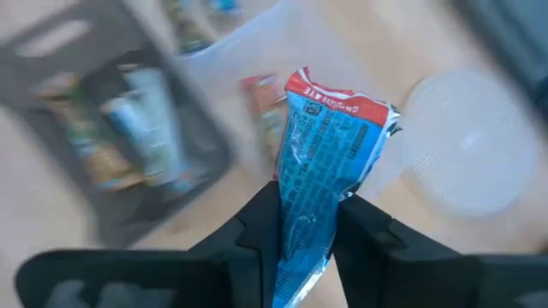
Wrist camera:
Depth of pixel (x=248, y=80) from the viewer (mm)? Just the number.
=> 328
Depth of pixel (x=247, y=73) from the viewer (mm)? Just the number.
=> 329
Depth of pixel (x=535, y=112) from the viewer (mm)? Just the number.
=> 372
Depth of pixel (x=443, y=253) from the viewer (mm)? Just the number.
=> 59
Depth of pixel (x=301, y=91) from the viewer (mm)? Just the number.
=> 85
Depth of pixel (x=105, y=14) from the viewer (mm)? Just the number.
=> 316
